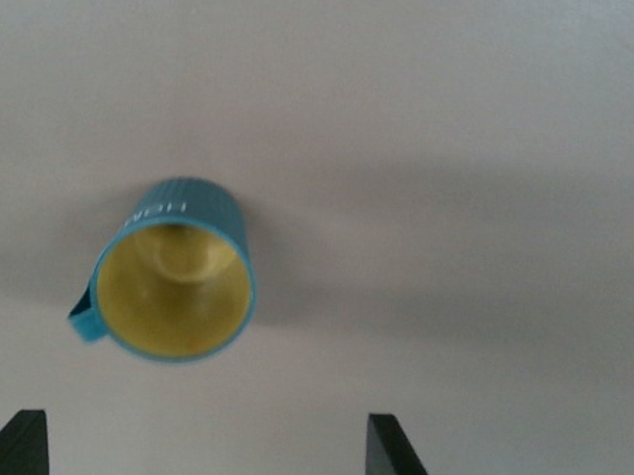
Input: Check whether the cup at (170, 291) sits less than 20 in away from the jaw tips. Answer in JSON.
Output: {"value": true}
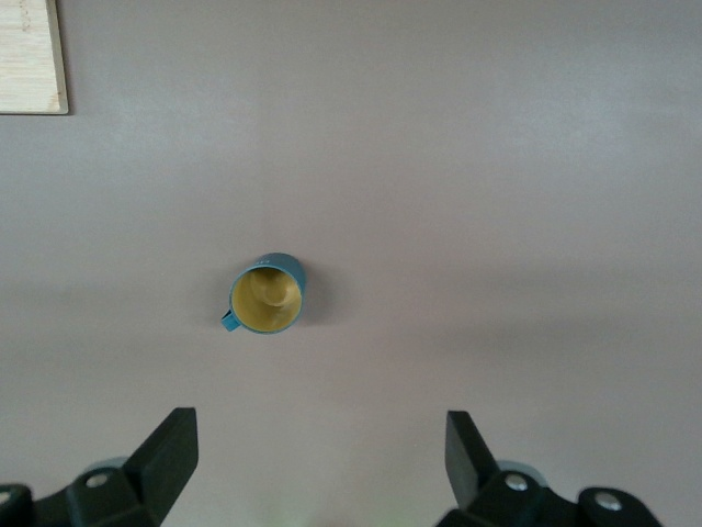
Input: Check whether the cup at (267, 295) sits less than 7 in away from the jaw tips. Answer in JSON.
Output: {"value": false}
